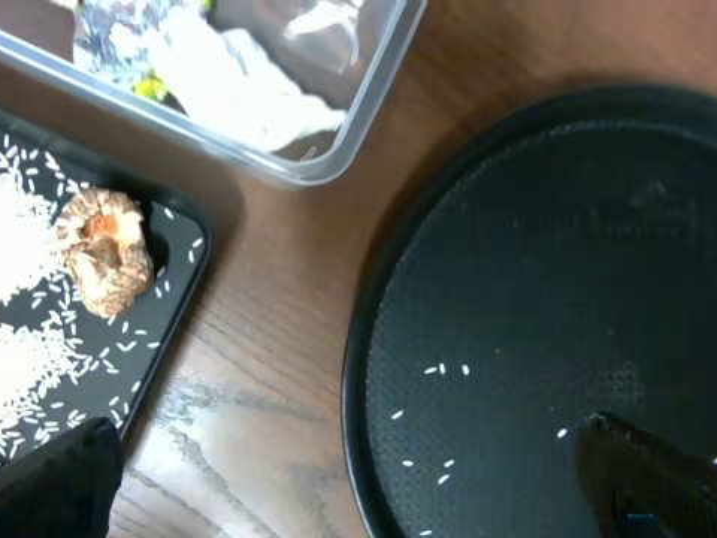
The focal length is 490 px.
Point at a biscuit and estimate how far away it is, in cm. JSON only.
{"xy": [106, 250], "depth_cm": 24.6}
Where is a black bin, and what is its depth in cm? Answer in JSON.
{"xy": [169, 323], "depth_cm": 26.1}
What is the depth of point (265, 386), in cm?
27.3
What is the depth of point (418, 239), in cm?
28.0
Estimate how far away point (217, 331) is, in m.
0.270
